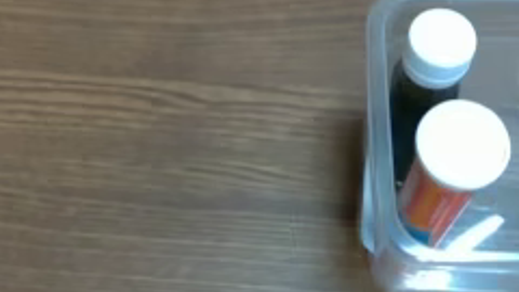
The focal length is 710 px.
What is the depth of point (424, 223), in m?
0.289
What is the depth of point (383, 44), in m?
0.318
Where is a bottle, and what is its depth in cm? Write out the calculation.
Pixel: (459, 137)
Edges: (416, 139), (473, 192)
Apparent span = sqrt((473 - 416)^2 + (192 - 139)^2) = 78 px
Actual span ≈ 2.7 cm
Depth = focal length * actual span / apparent span = 710 * 2.7 / 78 = 24.6 cm
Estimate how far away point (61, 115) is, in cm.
40.4
